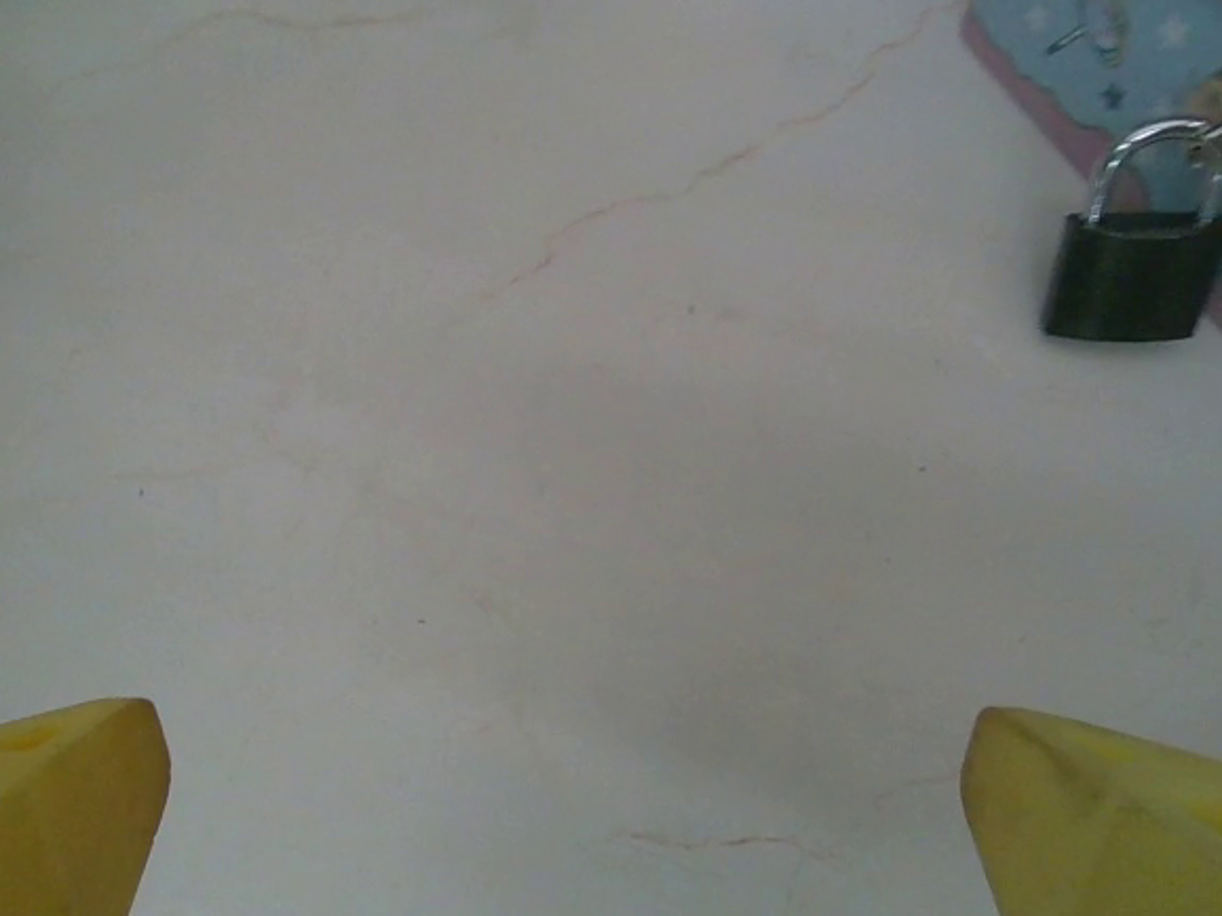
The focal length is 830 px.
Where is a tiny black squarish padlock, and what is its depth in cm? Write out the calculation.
Position in the image: (1134, 281)
Endpoints: (1120, 341), (1171, 118)
Apparent size = √((1171 - 1120)² + (341 - 118)²) = 229 px
True size ≈ 5.0 cm
Distance from the camera = focal length × true size / apparent size = 830 × 5.0 / 229 = 18.1 cm
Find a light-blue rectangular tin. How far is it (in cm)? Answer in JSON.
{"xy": [1109, 30], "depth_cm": 19.2}
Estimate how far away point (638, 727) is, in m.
0.19
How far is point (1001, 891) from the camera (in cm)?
8.8
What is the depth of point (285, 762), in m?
0.20
